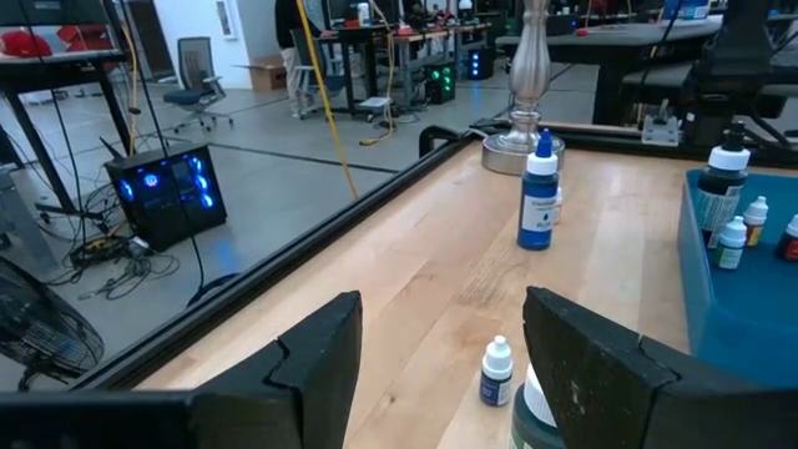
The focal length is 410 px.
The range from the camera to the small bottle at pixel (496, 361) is 23.4 centimeters.
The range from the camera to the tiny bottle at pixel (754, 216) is 36.5 centimeters.
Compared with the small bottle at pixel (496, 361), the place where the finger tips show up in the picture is higher.
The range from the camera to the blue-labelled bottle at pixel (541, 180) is 37.9 centimeters.
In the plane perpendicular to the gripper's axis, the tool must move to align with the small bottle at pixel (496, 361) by 4.5 centimeters right and 9.7 centimeters down.
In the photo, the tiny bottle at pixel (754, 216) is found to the right of the gripper.
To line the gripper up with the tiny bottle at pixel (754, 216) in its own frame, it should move 31.1 centimeters right and 5.9 centimeters down.
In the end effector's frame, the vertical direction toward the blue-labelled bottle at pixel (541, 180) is down.
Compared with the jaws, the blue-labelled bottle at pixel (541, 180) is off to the right.
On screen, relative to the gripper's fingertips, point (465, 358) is lower.
